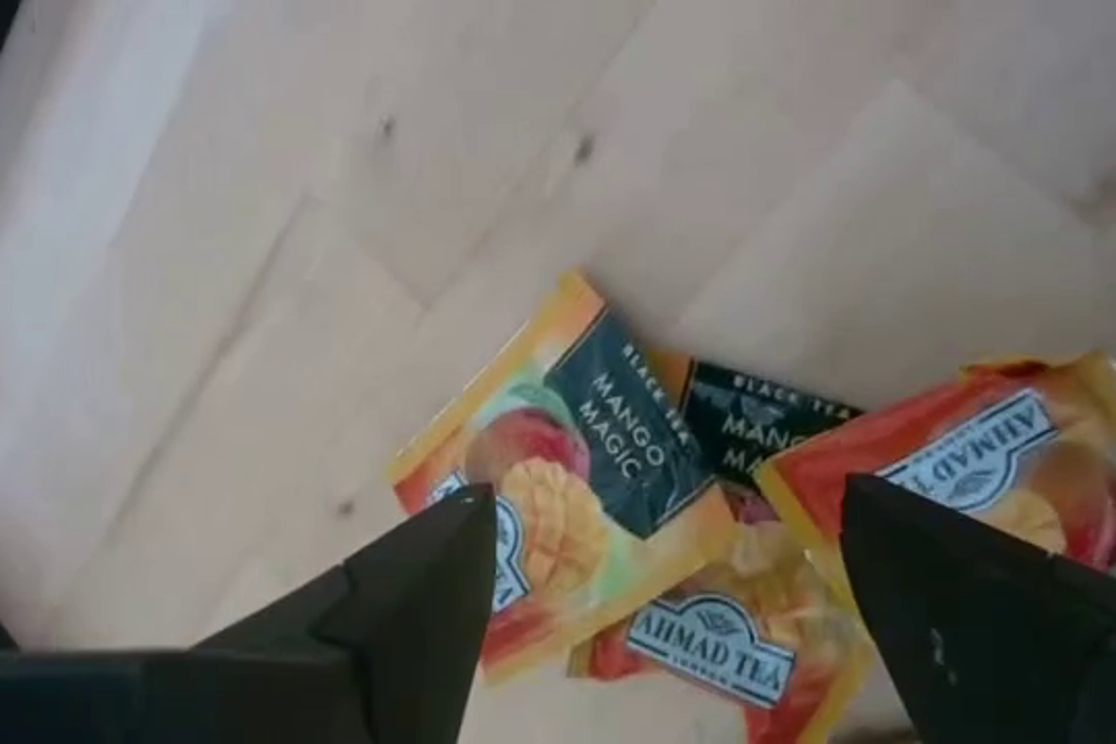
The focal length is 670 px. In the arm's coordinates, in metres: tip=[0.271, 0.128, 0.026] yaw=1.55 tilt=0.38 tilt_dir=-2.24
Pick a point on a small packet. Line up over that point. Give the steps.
Small packet: pixel (561, 430)
Where the gripper would land: (692, 457)
Offset right in the image ≈ -0.029 m
Offset up in the image ≈ 0.003 m
Image right, in the arm's axes = (cos(yaw), sin(yaw)) = (cos(1.55), sin(1.55)) = (0.021, 1.000)
Image up, in the arm's axes = (-sin(yaw), cos(yaw)) = (-1.000, 0.021)
Move = offset right · image right + offset up · image up = -0.029 · (0.021, 1.000) + 0.003 · (-1.000, 0.021) = (-0.004, -0.029) m
Goal = tip + move = (0.271, 0.128) + (-0.004, -0.029) = (0.267, 0.099) m
Length of the move = √((-0.004)² + (-0.029)²) = 0.029 m
Lined up before moving (within 0.02 m)? 0.029 ≥ 0.02, so no
